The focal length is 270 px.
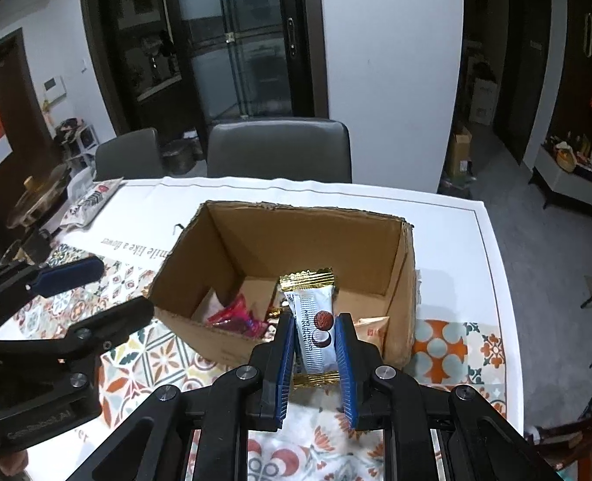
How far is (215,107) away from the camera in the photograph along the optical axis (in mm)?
1439

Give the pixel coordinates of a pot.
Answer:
(37, 202)

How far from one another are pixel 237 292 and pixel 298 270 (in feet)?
0.34

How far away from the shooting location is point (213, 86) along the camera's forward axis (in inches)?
52.31

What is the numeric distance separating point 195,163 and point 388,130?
5.863 ft

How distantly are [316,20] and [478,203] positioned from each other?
998 mm

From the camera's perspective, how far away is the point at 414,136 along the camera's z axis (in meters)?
1.14

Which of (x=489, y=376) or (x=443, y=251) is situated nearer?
(x=489, y=376)

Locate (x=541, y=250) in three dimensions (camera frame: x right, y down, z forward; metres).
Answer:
(1.559, 0.047, 1.173)

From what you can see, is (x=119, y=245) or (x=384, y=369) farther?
(x=119, y=245)

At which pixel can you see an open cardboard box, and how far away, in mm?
(224, 250), 361 mm

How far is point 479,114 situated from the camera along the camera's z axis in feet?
7.97

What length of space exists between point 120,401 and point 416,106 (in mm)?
1390

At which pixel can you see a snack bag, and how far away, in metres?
[89, 202], 0.610 metres

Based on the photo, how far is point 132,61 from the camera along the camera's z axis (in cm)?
186.4

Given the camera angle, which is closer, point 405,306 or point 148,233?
point 405,306

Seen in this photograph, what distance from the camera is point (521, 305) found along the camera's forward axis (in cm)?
98.0

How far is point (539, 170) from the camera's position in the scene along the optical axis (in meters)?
1.46

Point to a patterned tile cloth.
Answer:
(459,345)

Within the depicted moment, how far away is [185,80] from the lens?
129.3 cm

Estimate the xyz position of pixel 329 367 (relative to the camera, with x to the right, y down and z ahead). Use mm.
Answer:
(15, 59, 114)
